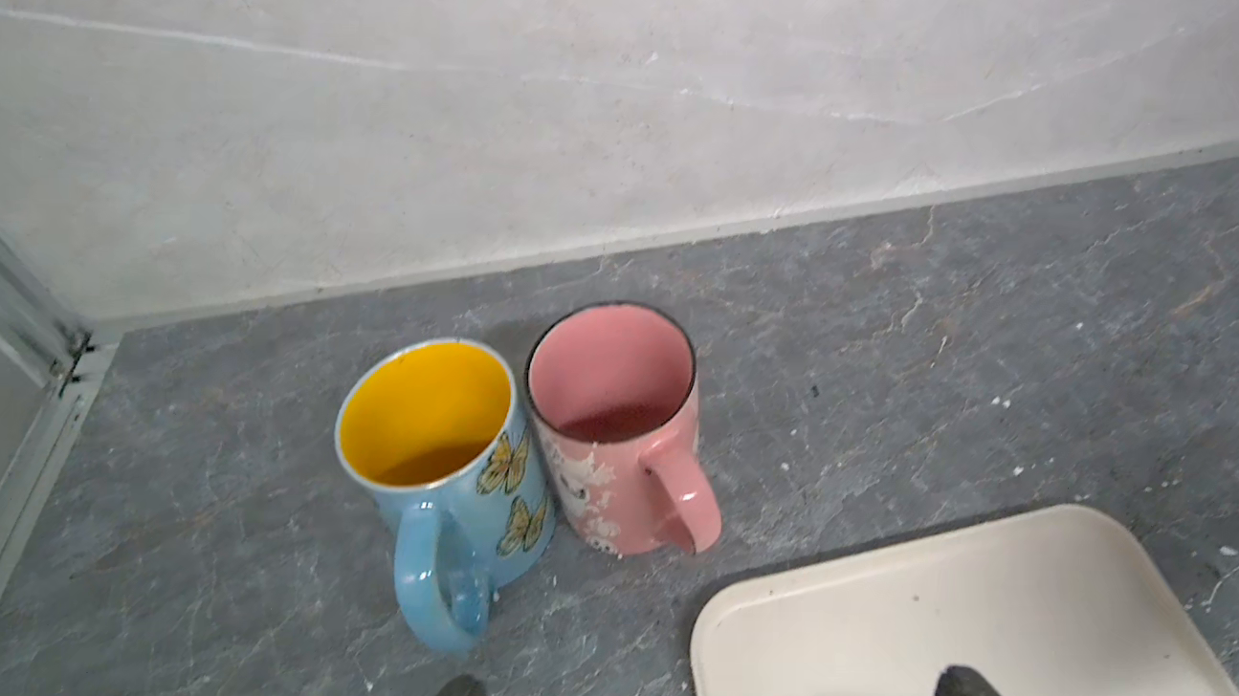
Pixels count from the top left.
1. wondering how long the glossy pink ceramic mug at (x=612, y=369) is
Roughly 13.4 cm
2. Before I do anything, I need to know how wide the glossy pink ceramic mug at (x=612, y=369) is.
Roughly 7.6 cm
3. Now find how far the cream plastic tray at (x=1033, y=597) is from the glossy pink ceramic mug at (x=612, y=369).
Roughly 27.1 cm
